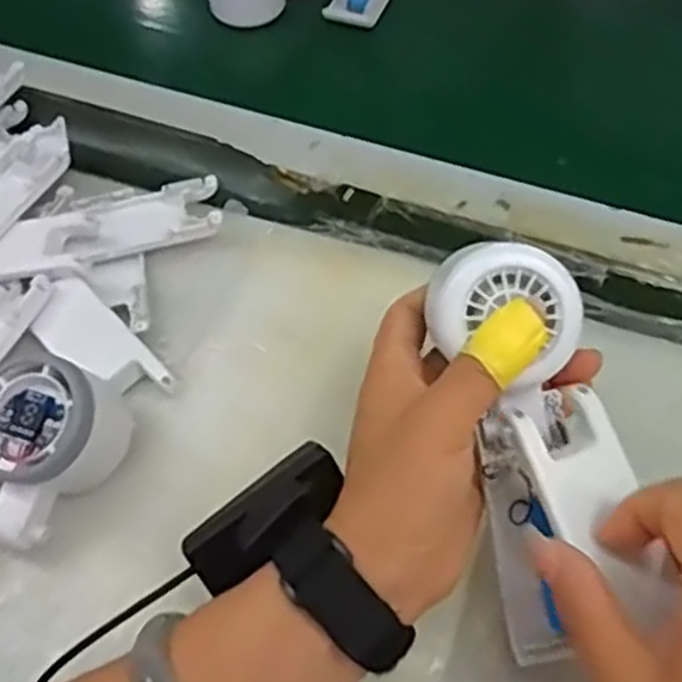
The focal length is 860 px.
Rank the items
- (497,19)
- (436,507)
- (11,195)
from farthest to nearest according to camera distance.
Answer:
(497,19), (11,195), (436,507)

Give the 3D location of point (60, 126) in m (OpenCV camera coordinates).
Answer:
(-0.175, -0.135, 0.526)

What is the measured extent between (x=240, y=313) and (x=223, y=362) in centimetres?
3.2

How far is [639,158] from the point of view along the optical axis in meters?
1.317

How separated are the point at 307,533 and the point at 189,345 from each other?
0.553 feet

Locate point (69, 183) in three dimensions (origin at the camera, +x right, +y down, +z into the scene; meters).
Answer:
(-0.167, -0.098, 0.522)

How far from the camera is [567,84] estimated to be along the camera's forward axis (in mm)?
1385

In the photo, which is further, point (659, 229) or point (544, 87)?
point (544, 87)

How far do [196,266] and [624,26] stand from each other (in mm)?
1097

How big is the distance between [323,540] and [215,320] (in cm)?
18.6

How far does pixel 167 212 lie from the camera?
1.641ft

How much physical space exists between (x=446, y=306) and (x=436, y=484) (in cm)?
6.7

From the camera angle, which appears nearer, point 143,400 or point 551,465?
point 551,465

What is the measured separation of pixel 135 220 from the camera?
49.8 cm

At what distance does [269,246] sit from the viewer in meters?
0.503

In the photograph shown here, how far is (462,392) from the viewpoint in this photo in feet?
1.042

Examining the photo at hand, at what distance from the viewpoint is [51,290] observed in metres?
0.469

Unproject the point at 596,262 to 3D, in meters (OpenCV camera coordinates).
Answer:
(0.150, -0.047, 0.496)

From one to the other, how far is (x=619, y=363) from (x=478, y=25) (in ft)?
3.580

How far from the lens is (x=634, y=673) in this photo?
271mm

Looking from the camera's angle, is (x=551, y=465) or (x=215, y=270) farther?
(x=215, y=270)

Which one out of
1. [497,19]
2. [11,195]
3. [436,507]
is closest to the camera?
[436,507]

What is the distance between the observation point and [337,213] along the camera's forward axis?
52.1cm
